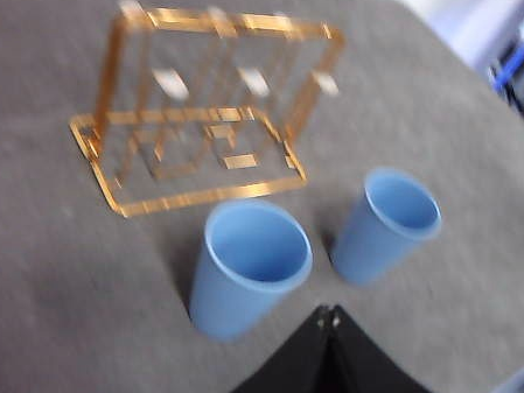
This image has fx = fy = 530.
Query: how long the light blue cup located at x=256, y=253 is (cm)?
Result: 11.3cm end to end.
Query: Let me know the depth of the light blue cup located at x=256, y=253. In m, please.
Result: Its depth is about 0.452m.
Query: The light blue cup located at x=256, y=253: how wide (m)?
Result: I'd say 0.079m.
